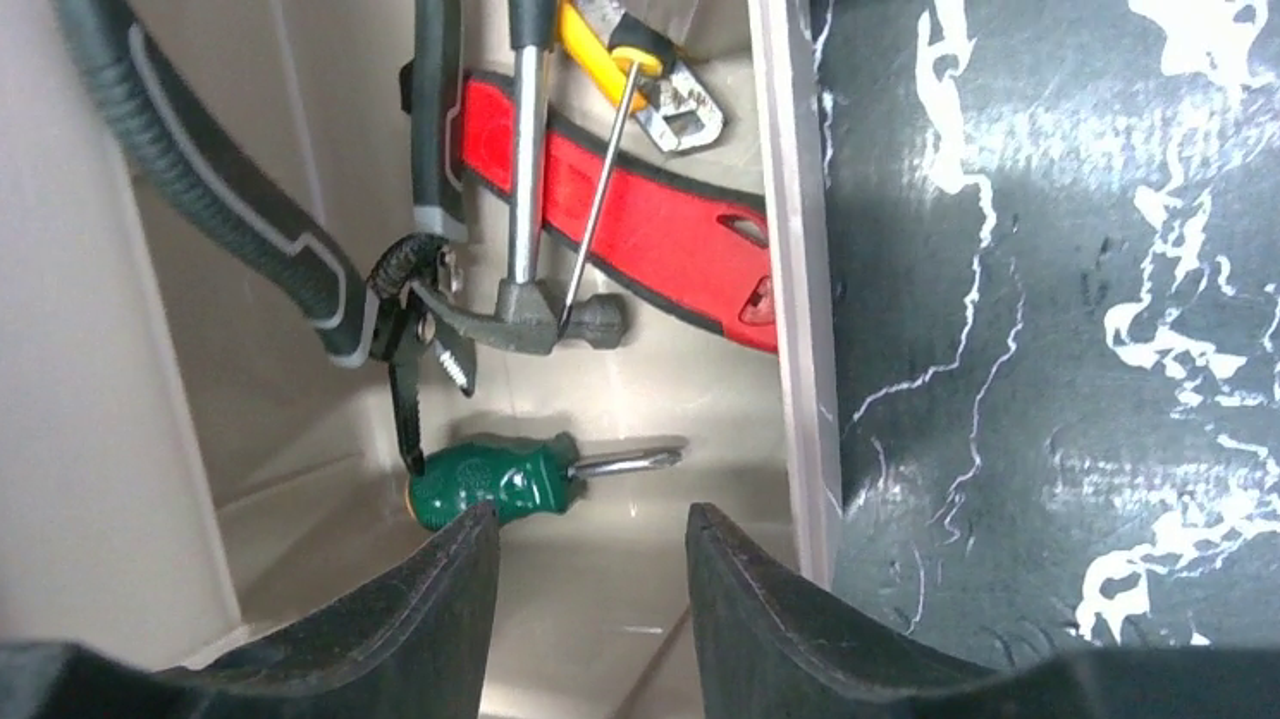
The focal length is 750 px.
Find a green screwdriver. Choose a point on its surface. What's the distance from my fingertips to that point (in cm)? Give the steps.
Where the fingertips would meet: pixel (590, 516), depth ≈ 14.9 cm
Green screwdriver: pixel (520, 473), depth ≈ 24.7 cm
Ahead = object depth - fingertip depth = 24.7 - 14.9 = 9.8 cm
Right of the fingertips ≈ -2.4 cm
Down from the fingertips ≈ -0.1 cm
Distance = √(ahead² + right² + down²) = √(9.8² + (-2.4)² + (-0.1)²) = 10.1 cm
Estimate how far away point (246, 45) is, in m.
0.24
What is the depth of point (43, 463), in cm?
14.1
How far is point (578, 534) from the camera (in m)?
0.27
